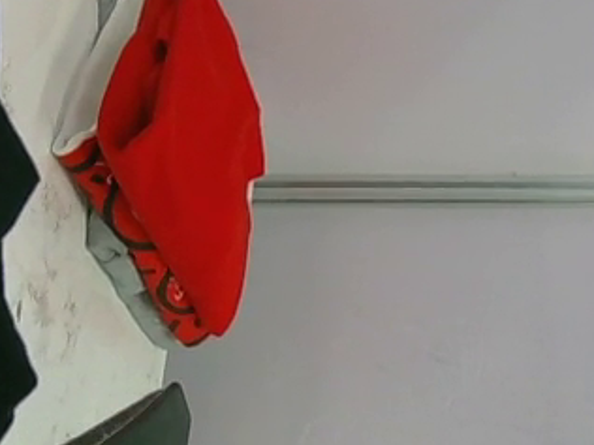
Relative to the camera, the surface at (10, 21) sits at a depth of 47.3 cm.
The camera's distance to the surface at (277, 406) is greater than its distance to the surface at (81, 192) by 21.2 cm.
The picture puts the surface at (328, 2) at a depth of 68.6 cm.
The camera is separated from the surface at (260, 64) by 75.6 cm.
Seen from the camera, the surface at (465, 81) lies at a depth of 74.9 cm.
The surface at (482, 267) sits 83.9 cm from the camera.
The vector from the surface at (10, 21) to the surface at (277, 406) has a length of 45.6 cm.
